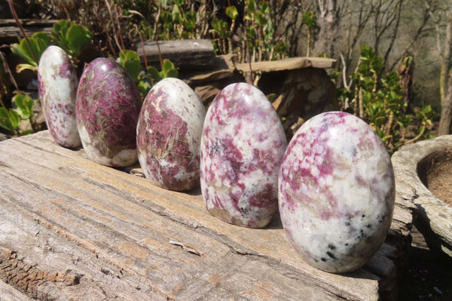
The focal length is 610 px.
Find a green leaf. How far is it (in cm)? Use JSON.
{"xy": [78, 38], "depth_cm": 122.6}
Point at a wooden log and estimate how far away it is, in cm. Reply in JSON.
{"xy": [178, 53], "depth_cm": 149.0}
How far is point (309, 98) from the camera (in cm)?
159.8
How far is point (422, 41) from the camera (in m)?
1.671
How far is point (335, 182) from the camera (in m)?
0.794
